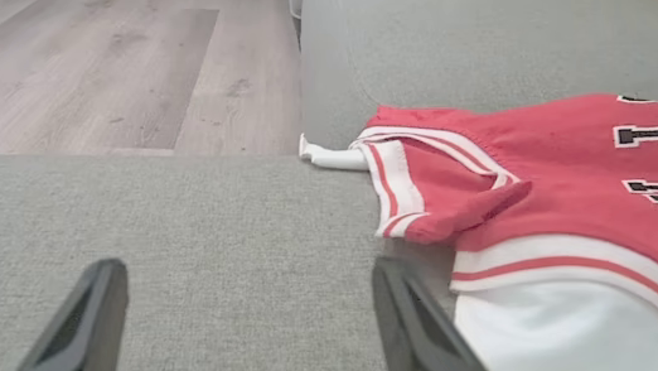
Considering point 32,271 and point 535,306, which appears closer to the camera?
point 535,306

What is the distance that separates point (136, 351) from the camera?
21.1cm

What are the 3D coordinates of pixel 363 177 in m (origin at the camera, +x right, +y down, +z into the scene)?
(0.019, -0.004, 0.358)

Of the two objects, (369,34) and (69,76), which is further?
(69,76)

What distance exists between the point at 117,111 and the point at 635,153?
120.4cm

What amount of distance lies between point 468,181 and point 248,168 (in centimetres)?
12.2

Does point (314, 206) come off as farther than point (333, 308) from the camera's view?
Yes

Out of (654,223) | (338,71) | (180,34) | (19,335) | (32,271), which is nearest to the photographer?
(19,335)

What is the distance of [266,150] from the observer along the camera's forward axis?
124.0 cm

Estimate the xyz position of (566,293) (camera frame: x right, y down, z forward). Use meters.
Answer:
(0.080, 0.037, 0.217)

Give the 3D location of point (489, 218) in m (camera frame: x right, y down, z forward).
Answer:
(0.061, 0.013, 0.248)

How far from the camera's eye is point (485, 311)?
0.23 meters

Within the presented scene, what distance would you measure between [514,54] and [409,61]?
0.333 feet

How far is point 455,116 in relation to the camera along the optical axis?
0.39 metres

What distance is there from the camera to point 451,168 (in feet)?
1.16

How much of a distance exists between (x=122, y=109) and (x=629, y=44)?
3.407 ft

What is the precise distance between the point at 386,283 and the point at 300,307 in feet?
0.47

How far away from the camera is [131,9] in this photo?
7.149 feet

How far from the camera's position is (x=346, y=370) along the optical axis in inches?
8.29

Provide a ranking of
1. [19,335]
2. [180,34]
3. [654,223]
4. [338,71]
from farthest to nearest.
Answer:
[180,34], [338,71], [654,223], [19,335]

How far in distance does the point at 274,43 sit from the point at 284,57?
0.438ft

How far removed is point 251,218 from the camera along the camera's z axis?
0.989ft

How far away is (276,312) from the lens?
0.772 feet
